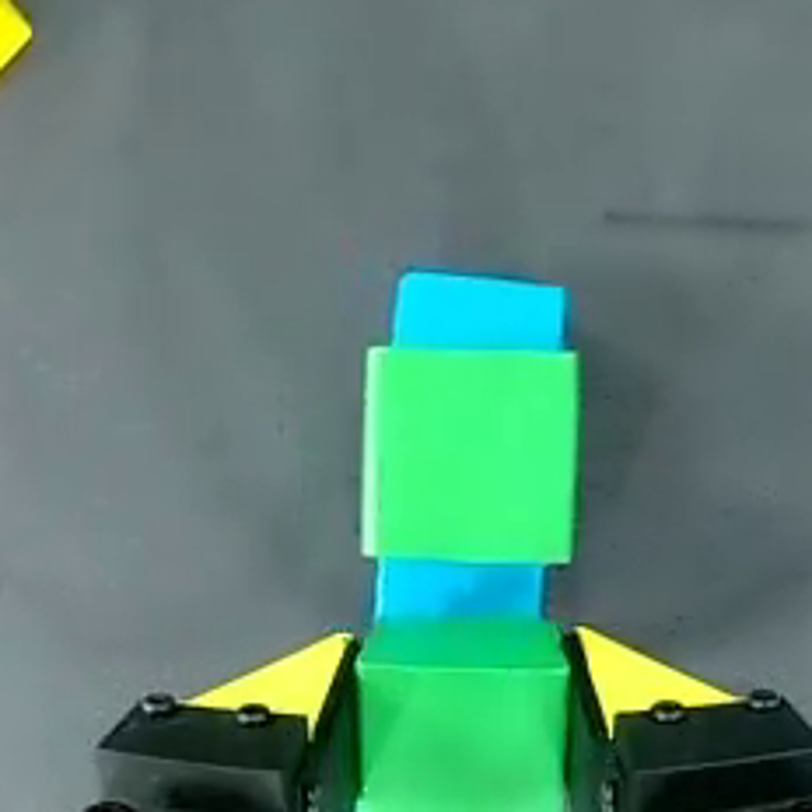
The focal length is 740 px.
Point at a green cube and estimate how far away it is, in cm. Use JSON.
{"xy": [470, 432], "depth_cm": 10.3}
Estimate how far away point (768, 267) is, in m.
0.162
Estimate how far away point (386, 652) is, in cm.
10.1
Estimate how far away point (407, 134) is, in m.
0.164
